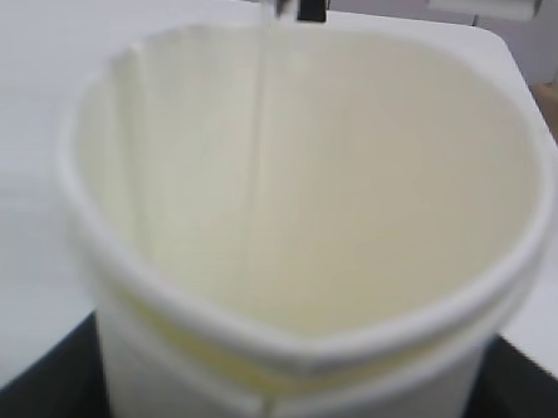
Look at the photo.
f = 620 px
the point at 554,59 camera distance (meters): 1.920
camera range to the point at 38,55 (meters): 0.404
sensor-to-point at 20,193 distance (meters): 0.290
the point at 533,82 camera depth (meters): 1.965
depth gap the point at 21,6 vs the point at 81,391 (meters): 0.389
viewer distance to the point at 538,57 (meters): 1.914
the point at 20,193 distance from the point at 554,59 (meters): 1.955
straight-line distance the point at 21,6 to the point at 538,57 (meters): 1.788
